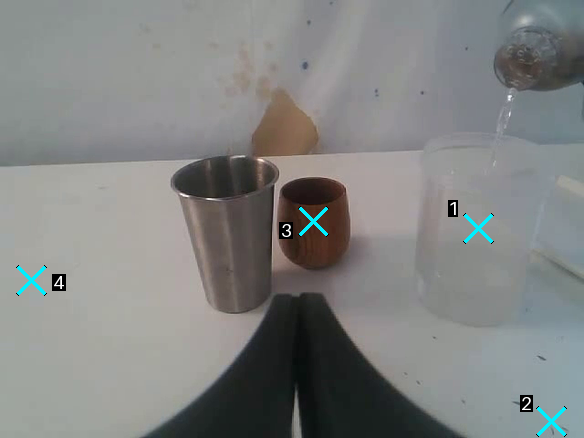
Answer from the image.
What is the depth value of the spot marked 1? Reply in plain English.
It's 13 inches away.
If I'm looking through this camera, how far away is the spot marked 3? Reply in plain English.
The camera is 17 inches from the spot marked 3.
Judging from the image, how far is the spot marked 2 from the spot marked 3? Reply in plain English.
About 9 inches apart.
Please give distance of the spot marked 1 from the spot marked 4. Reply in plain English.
They're about 17 inches apart.
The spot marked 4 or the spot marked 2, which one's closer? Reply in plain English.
I'd say the spot marked 2.
